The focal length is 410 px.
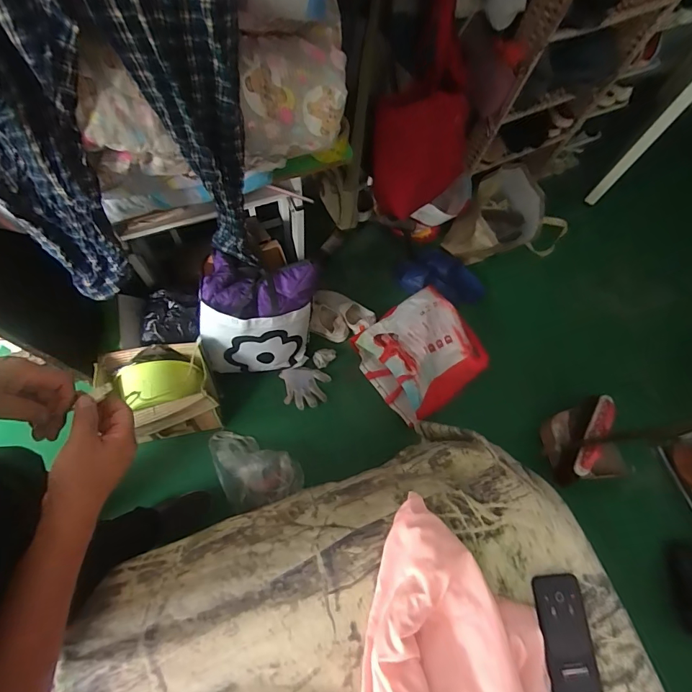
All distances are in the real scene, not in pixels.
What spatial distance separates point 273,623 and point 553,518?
1.609 ft

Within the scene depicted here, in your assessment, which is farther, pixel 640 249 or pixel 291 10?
pixel 640 249

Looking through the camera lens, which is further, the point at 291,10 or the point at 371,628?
the point at 371,628

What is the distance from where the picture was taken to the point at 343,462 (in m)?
1.392

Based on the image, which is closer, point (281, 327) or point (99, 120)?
point (99, 120)

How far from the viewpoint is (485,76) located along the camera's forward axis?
1.170 m

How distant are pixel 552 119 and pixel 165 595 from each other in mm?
1906

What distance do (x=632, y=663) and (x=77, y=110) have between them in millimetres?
1139

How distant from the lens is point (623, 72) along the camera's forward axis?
147.2cm

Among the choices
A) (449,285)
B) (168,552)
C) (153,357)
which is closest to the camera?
(168,552)

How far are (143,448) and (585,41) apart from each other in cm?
190.6

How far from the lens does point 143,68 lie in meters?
0.514

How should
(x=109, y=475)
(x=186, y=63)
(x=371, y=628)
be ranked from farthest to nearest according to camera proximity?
(x=371, y=628) → (x=186, y=63) → (x=109, y=475)

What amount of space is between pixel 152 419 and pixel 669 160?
214.5cm

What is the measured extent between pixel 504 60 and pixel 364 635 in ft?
4.503

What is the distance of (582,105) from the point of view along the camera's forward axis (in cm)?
156.3

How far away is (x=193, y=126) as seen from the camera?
1.918 ft

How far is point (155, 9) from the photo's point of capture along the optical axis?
0.473 metres

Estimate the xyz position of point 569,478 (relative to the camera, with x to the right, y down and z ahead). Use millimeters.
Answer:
(670, 399, 1281)

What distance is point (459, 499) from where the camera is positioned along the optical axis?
745 millimetres

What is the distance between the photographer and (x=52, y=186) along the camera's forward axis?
589 mm

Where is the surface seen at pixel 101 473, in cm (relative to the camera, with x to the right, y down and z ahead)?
(-25.9, 13.5, 42.8)

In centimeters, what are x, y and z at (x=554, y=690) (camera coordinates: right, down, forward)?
(29.9, 49.6, 61.6)
